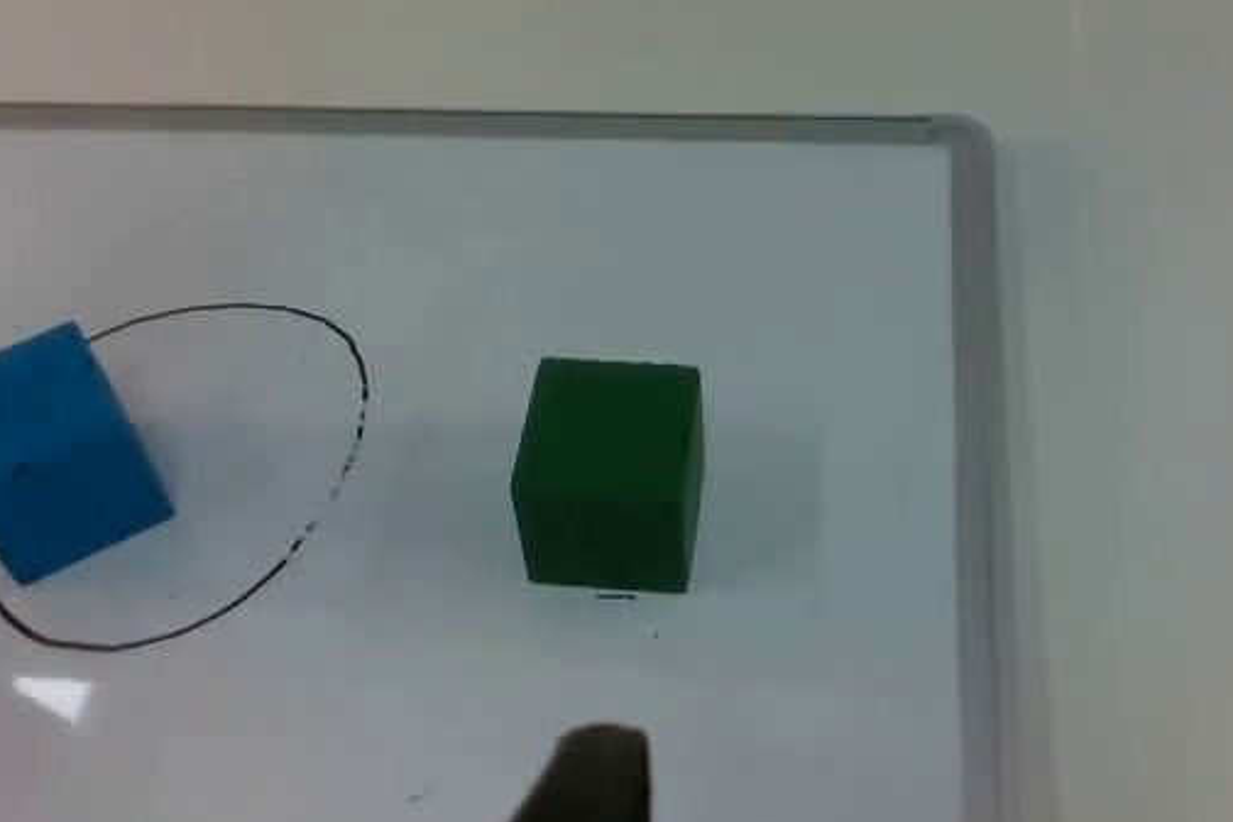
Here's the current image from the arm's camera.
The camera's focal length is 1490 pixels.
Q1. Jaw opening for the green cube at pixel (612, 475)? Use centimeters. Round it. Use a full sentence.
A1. To grasp the green cube at pixel (612, 475), the gripper must open about 5 centimeters.

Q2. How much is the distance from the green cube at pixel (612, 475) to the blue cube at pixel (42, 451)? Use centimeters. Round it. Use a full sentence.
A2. The vector from the green cube at pixel (612, 475) to the blue cube at pixel (42, 451) has a length of 16 centimeters.

